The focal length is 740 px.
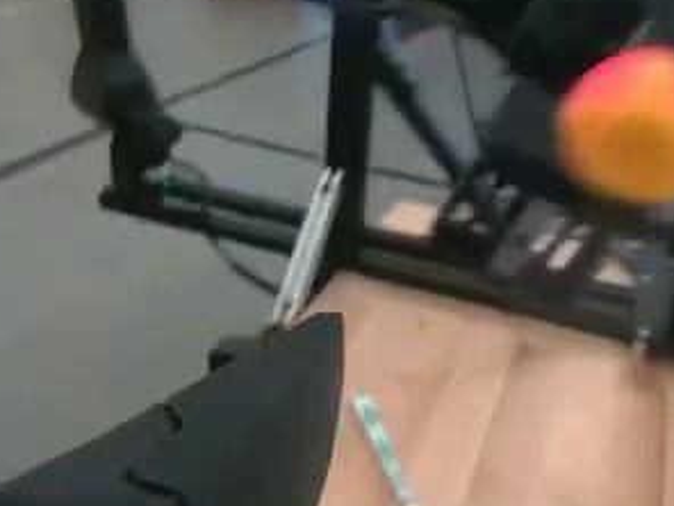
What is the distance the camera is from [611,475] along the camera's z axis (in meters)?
0.53

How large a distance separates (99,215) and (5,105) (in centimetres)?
117.0

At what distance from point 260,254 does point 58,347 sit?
139.2 cm

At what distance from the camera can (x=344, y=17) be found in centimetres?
63.6

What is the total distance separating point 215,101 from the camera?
12.573 feet

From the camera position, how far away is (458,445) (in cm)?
56.2

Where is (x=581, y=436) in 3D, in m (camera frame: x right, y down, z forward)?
(0.195, 0.146, 0.570)

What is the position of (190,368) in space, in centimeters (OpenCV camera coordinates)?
(-35.8, 28.7, 197.1)

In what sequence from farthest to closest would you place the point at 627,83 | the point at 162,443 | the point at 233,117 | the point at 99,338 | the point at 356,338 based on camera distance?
the point at 233,117 → the point at 99,338 → the point at 356,338 → the point at 627,83 → the point at 162,443

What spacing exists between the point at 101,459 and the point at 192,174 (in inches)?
32.70

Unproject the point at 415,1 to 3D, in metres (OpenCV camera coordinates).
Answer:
(0.024, -0.075, 0.217)

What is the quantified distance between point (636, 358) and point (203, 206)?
487mm

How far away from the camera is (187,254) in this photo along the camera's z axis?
8.071ft

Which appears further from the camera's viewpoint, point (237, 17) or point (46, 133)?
point (237, 17)

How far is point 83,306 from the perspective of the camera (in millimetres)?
2190

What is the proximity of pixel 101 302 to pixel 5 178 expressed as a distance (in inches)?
36.81

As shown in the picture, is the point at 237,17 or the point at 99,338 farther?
the point at 237,17

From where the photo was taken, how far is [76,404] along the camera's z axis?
1.85 m

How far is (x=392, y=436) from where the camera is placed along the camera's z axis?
22.41 inches

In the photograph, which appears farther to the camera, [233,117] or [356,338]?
[233,117]

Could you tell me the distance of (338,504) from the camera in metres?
0.51

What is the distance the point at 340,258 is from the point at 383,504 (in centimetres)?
29.9

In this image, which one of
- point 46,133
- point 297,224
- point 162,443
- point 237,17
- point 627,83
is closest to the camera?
point 162,443
